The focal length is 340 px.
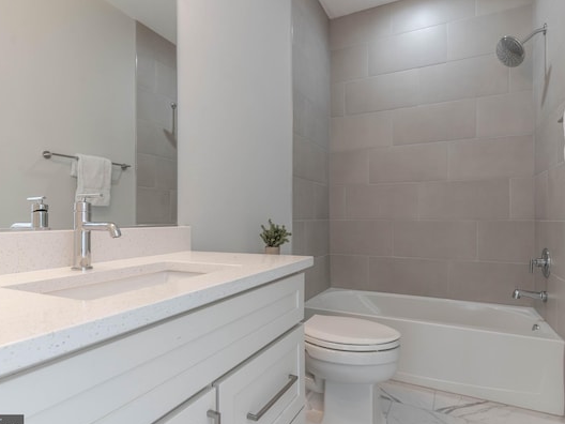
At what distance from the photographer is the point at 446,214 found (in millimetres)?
2499

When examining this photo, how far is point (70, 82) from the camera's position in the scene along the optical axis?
1070 mm

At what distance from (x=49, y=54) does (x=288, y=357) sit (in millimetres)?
1140

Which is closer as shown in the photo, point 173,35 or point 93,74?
point 93,74

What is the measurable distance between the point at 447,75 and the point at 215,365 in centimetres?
259

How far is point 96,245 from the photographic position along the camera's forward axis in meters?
1.11

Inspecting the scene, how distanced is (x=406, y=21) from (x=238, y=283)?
2686 millimetres

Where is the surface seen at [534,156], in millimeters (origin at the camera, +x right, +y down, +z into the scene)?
(1679, -367, 2218)

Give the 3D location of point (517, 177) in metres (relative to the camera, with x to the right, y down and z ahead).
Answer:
(1.60, -0.24, 2.27)

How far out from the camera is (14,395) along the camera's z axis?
1.33 feet

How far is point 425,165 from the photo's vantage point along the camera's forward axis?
8.43ft

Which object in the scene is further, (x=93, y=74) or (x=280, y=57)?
(x=280, y=57)

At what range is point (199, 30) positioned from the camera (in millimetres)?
1582

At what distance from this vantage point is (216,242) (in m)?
1.66

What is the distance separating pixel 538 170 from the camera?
212 centimetres

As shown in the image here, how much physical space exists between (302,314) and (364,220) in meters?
1.79

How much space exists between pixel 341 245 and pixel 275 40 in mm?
1649

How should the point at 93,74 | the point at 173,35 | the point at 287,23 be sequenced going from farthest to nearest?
the point at 287,23, the point at 173,35, the point at 93,74

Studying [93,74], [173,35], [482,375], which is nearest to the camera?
[93,74]

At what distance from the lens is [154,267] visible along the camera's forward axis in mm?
1106

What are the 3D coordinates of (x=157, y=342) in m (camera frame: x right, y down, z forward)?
(-0.21, 0.22, 0.59)

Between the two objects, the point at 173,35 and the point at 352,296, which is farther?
the point at 352,296

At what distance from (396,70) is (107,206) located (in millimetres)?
2364
